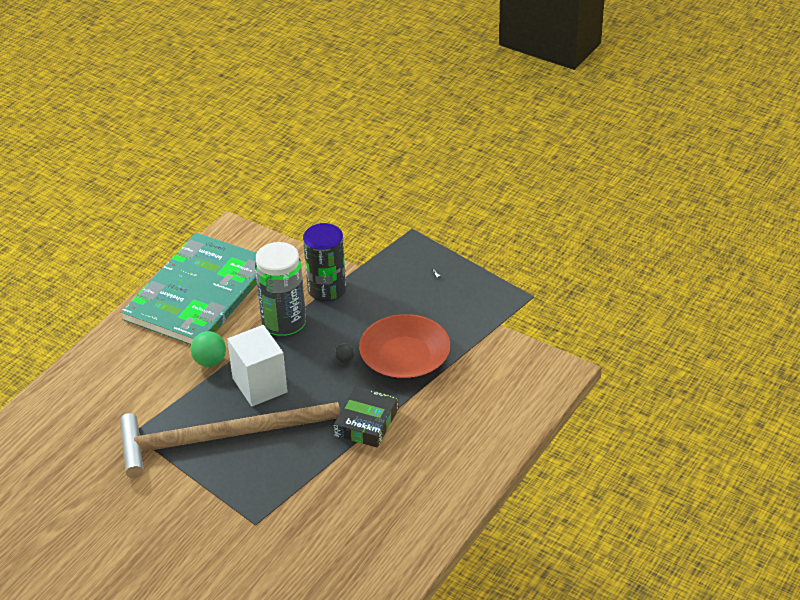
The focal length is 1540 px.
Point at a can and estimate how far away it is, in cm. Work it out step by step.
Position in the image: (324, 261)
Edge pixels: (322, 223), (327, 300)
Apparent size = √((327 − 322)² + (300 − 223)²) = 77 px
Actual size ≈ 13.2 cm
Depth = focal length × actual size / apparent size = 1540 × 13.2 / 77 = 264.0 cm
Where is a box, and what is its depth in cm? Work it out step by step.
Position in the image: (257, 365)
Edge pixels: (245, 332), (270, 398)
Apparent size = √((270 − 245)² + (398 − 332)²) = 71 px
Actual size ≈ 11.0 cm
Depth = focal length × actual size / apparent size = 1540 × 11.0 / 71 = 238.6 cm
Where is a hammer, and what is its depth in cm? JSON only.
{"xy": [211, 431], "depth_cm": 234.9}
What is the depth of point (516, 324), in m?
3.46
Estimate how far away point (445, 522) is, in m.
2.24
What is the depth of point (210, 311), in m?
2.56
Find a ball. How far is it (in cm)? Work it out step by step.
Position in the image: (208, 349)
Edge pixels: (200, 333), (216, 364)
Apparent size = √((216 − 200)² + (364 − 333)²) = 35 px
Actual size ≈ 5.6 cm
Depth = focal length × actual size / apparent size = 1540 × 5.6 / 35 = 246.4 cm
